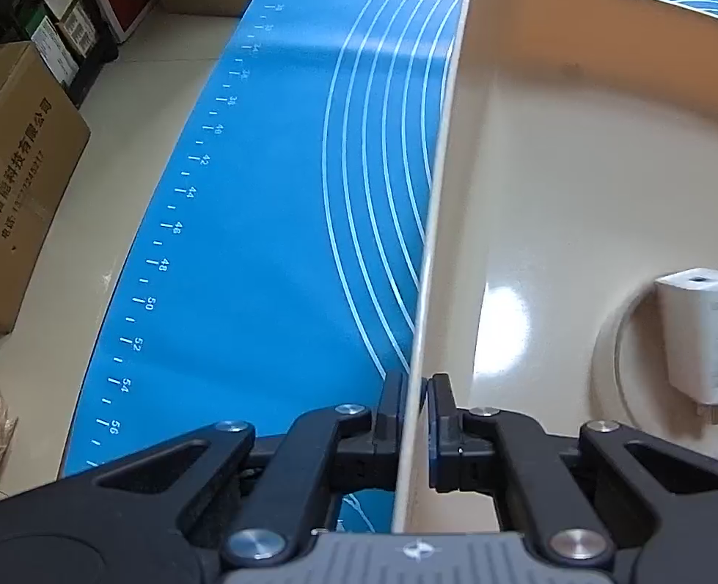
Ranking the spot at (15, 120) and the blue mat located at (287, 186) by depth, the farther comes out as the spot at (15, 120).
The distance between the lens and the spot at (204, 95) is 28.7 cm.
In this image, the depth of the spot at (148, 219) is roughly 26.0 cm.
